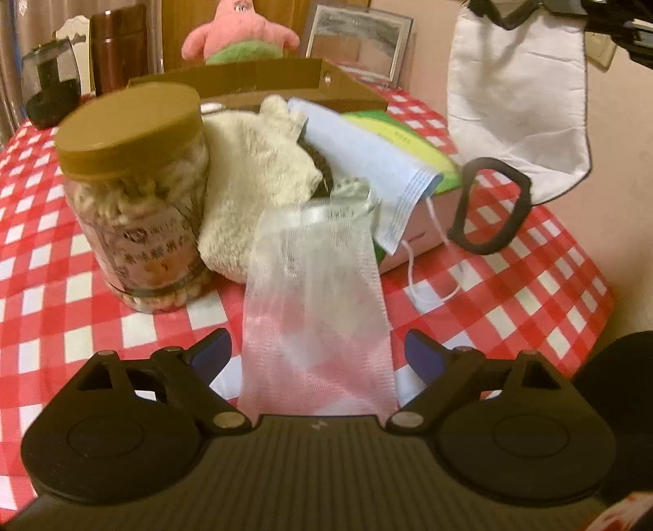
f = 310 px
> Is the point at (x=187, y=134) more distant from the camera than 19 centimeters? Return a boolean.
False
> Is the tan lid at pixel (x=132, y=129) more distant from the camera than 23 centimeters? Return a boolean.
False
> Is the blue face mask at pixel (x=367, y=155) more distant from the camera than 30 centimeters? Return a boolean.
False
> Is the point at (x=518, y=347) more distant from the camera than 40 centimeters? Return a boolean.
False
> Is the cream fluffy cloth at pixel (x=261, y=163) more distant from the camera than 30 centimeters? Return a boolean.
False
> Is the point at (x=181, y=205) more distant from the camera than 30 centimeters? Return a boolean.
False
